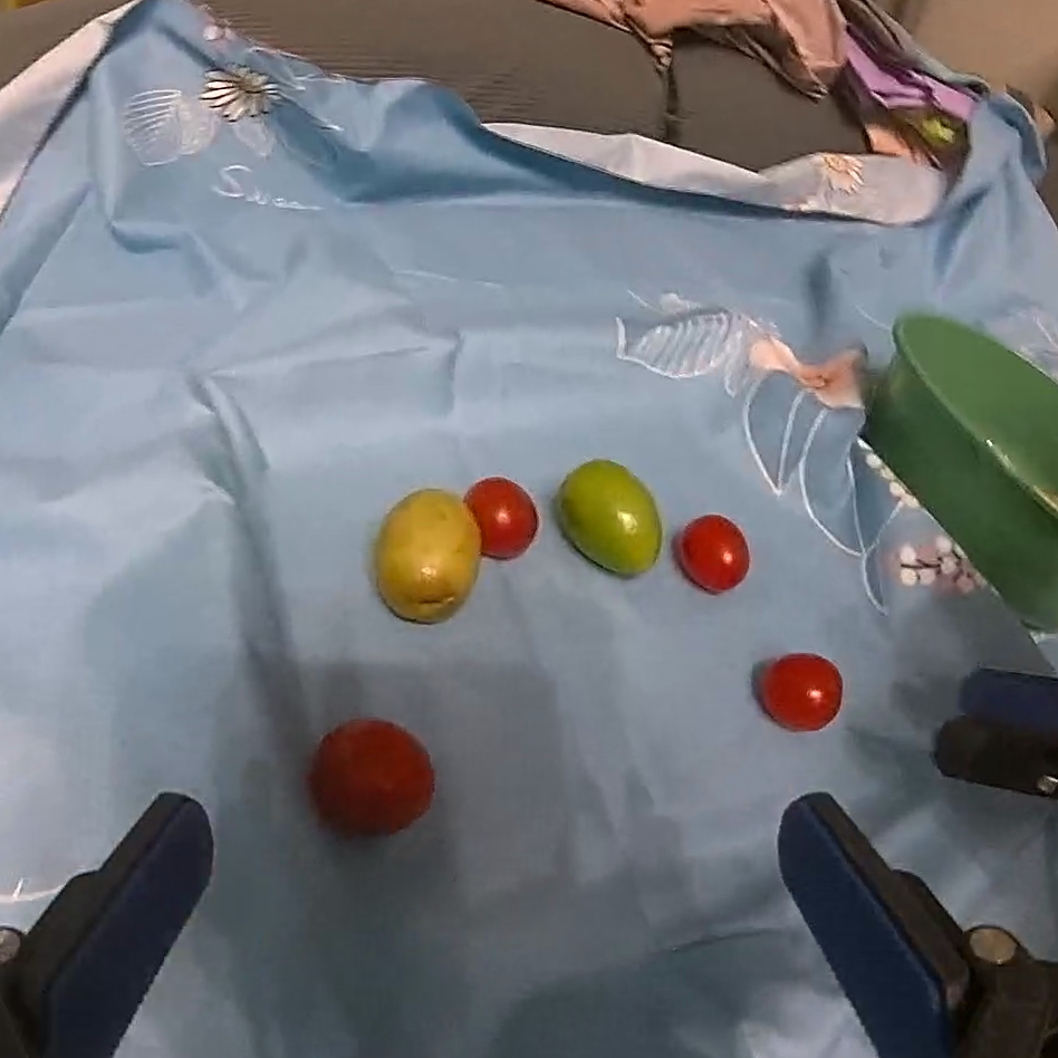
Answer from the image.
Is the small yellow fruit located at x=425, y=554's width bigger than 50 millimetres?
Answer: no
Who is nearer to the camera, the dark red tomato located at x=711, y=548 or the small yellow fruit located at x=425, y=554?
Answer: the small yellow fruit
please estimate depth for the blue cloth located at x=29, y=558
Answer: 19.3 centimetres
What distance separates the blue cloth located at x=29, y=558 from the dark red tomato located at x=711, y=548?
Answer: 24.4 centimetres
